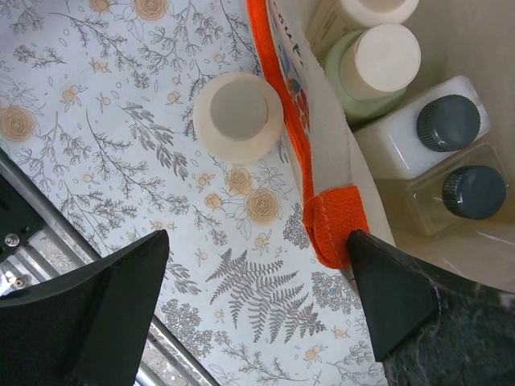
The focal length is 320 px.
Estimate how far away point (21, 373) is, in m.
0.063
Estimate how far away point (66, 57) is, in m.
0.347
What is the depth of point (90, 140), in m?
0.355
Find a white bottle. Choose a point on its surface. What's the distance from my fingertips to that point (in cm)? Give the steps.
Where the fingertips would meet: pixel (258, 236), depth: about 14.9 cm
White bottle: pixel (446, 118), depth: about 19.7 cm
Forward = object depth - fingertip depth = 19.7 - 14.9 = 4.8 cm
Right of the fingertips: about 11.8 cm
Down from the fingertips: about -6.8 cm
Total distance = sqrt(forward^2 + right^2 + down^2) = sqrt(4.8^2 + 11.8^2 + (-6.8)^2) = 14.4 cm
